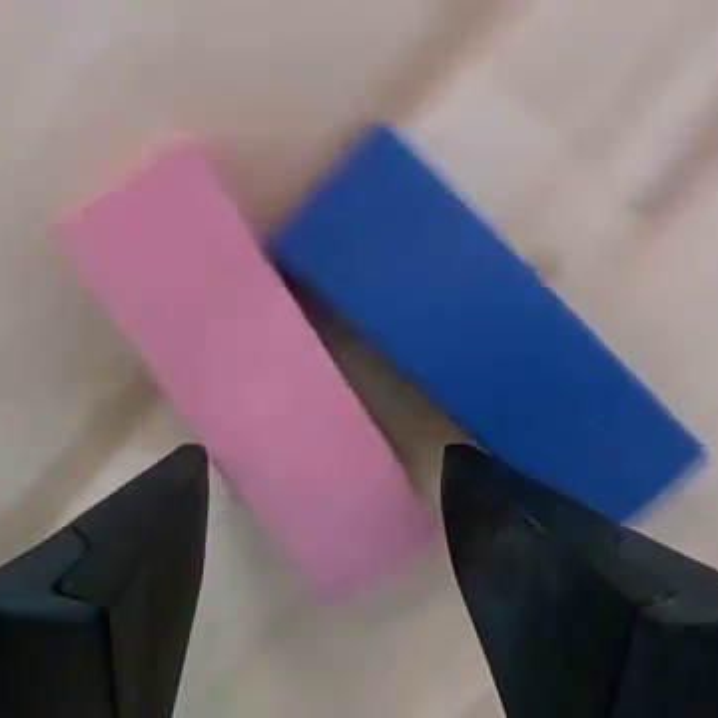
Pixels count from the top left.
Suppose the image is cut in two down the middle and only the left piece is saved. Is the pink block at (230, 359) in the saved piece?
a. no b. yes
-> b.
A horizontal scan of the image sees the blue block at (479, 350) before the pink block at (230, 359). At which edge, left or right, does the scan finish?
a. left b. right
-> a.
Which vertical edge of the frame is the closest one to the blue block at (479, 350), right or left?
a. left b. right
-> b.
